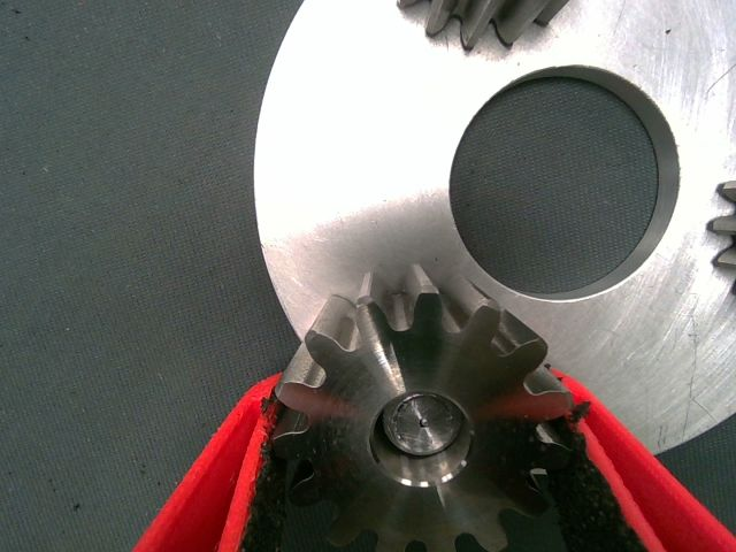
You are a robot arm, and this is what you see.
Operator: Find the depth of the surface at (158, 273). Reply in plain English.
Robot: Depth: 4.2 in.
Operator: Depth reading at the surface at (89, 478)? Reply in plain English.
Robot: Roughly 4.5 in.
Operator: I'd like the distance from the camera to the pin located at (424, 422). Reply in plain English.
Robot: 2.9 in.
